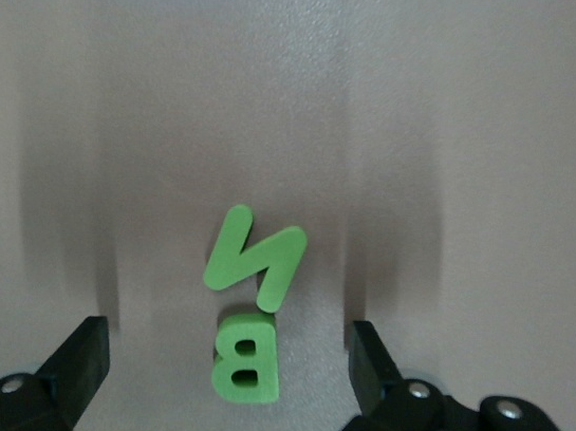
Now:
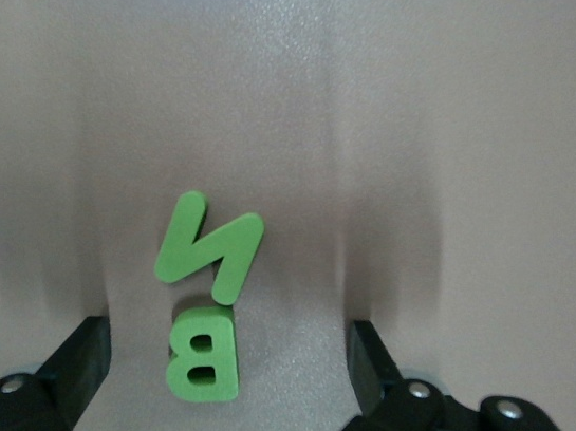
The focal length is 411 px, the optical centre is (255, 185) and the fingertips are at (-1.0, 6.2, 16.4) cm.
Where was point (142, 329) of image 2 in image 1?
[187, 331]
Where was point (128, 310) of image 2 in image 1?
[171, 312]
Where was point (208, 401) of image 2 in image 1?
[249, 403]
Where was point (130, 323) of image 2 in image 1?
[174, 326]
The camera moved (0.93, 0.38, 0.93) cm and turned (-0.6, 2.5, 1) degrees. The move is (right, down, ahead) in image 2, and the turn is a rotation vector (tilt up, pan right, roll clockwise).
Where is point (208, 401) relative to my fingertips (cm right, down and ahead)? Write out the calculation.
Match in image 1: (249, 403)
Lens distortion: small
With the camera's turn undone = (249, 403) rotated by (0.6, -2.5, -1) degrees = (235, 398)
Parallax in x = 235 − 208 = 27 px
Pixels from centre = 235 − 255 = -20 px
Depth = (focal length × move right − pixels from centre × move ahead) ÷ parallax = (411 × 0.93 − (-20) × 0.93) ÷ 27 = (382.23 − (-18.6)) ÷ 27 = 400.83 ÷ 27 = 14.8 cm
Right of the camera = (x − centre x) × depth ÷ focal length = (208 − 255) × 14.8 ÷ 411 = -1.7 cm
Down from the camera = (y − centre y) × depth ÷ focal length = (401 − 185) × 14.8 ÷ 411 = 7.8 cm
Offset = (right, down, depth) − fingertips = (-1.7, 7.8, 14.8) − (-1.0, 6.2, 16.4) = (-0.7, 1.6, -1.6) cm
Between the fingers? maybe
